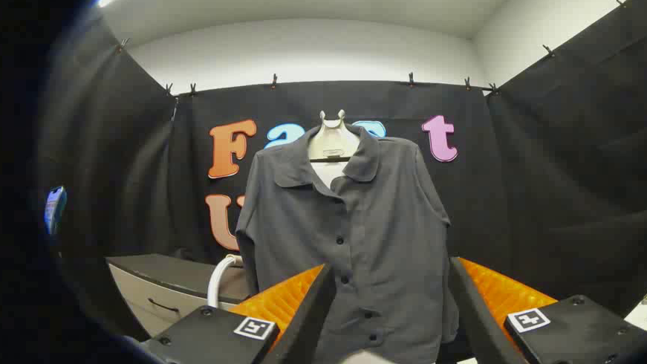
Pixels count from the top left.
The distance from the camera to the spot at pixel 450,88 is 132.4 centimeters.
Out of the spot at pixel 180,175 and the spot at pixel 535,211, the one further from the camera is the spot at pixel 180,175.
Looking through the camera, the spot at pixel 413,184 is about 52.1 centimeters away.
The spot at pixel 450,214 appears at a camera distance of 111.4 centimeters.
